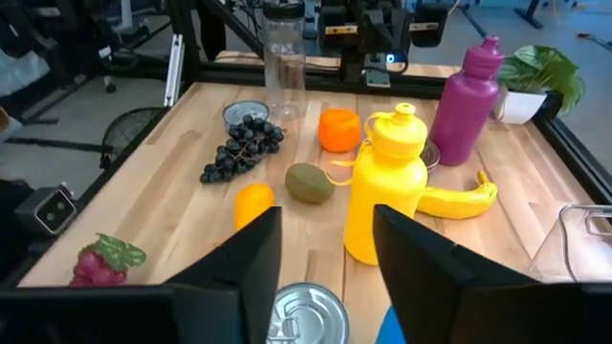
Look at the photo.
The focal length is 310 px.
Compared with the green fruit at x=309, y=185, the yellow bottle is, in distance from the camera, closer.
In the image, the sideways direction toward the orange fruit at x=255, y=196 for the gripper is left.
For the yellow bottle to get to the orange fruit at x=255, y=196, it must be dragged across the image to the left.
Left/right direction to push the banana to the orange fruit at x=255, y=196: left.
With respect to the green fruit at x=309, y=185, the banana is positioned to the right in the frame.
